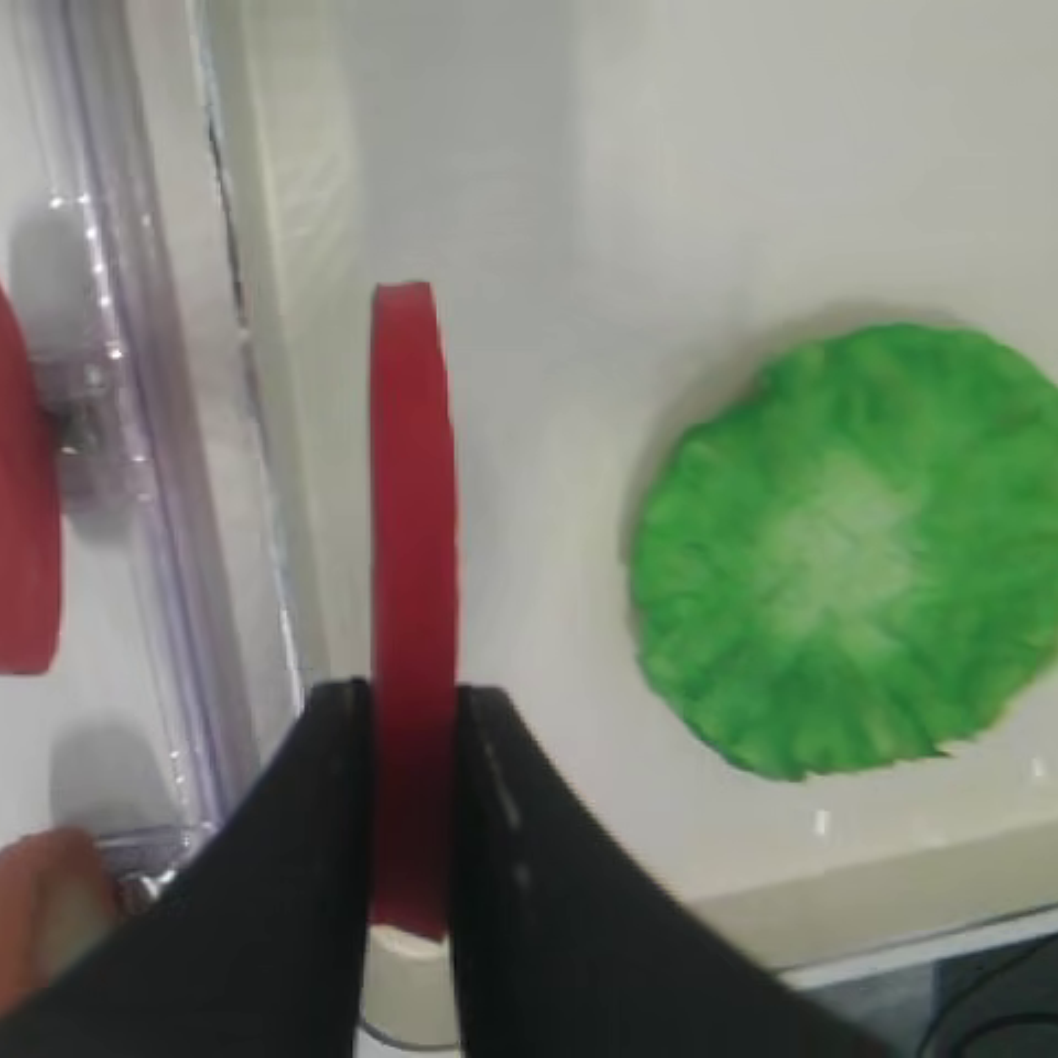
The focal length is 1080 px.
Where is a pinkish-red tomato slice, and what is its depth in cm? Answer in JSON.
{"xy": [413, 532], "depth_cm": 10.7}
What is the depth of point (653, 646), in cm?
26.7
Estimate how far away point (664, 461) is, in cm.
27.0
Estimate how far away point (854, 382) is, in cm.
25.2
